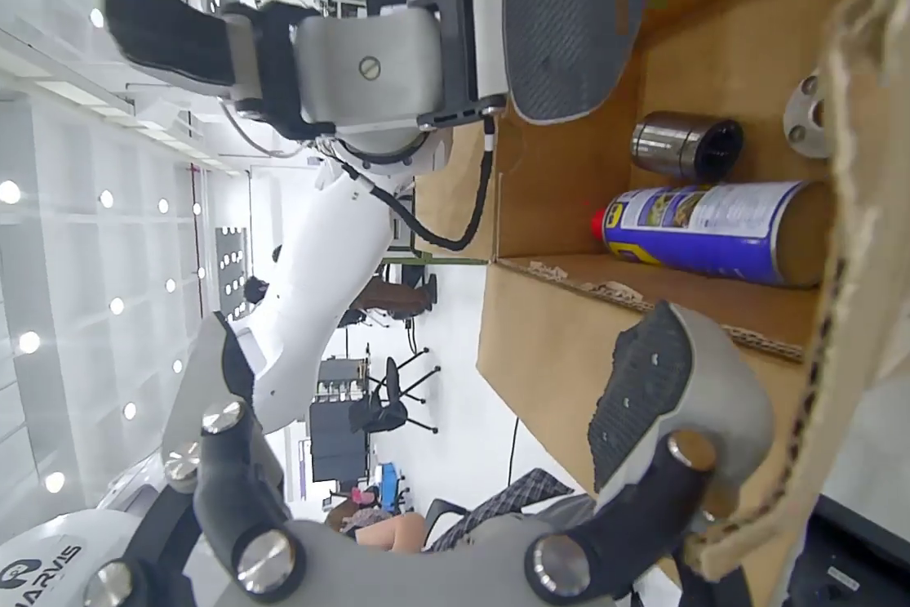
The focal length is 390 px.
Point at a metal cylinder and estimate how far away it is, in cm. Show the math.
Pixel: (683, 146)
Opposite edges: (631, 137), (738, 155)
Apparent span = √((738 - 631)² + (155 - 137)²) = 109 px
Real span ≈ 8.2 cm
Depth = focal length · real span / apparent span = 390 · 8.2 / 109 = 29.3 cm
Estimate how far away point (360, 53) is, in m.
0.149
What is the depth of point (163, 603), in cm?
6.4
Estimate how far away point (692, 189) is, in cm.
28.5
